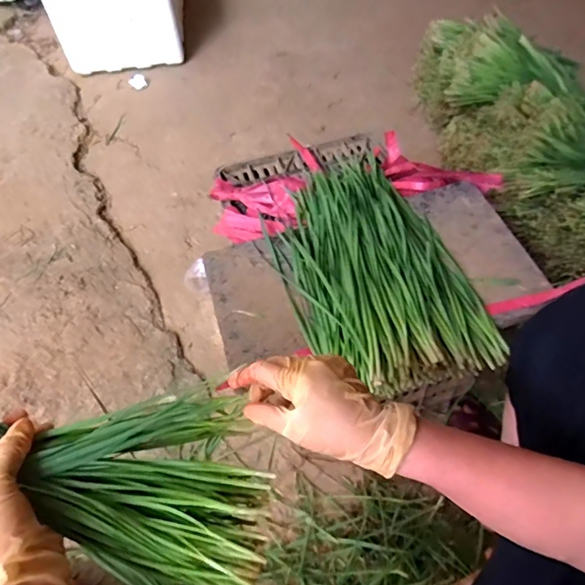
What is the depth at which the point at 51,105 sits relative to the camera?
4.621ft

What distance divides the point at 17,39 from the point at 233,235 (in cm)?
156.9

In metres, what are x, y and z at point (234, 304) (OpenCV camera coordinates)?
(-0.082, 0.017, 0.667)

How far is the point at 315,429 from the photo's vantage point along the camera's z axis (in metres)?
0.361

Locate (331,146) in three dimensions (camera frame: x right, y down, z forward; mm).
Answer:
(73, -278, 894)

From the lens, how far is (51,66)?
1592mm

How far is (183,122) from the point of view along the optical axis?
1.398 m

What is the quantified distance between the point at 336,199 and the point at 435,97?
600 mm

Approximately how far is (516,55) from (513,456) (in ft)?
2.991

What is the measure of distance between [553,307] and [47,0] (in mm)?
1575

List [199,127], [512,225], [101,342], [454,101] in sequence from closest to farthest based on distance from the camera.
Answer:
[512,225] → [101,342] → [454,101] → [199,127]

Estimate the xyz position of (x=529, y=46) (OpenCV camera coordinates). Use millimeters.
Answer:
(492, -509, 972)

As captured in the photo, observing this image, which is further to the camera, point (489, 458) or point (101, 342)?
point (101, 342)

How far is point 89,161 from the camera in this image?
1298 mm

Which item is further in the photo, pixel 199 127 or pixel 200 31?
pixel 200 31

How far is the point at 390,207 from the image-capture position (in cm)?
70.7

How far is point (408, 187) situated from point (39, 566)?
653 millimetres

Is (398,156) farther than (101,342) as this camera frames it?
No

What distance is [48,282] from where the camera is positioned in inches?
38.85

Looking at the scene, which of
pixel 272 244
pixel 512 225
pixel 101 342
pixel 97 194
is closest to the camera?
pixel 272 244

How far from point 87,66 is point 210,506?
1591 mm

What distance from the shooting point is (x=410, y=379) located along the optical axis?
0.553m

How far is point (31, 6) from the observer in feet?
6.079
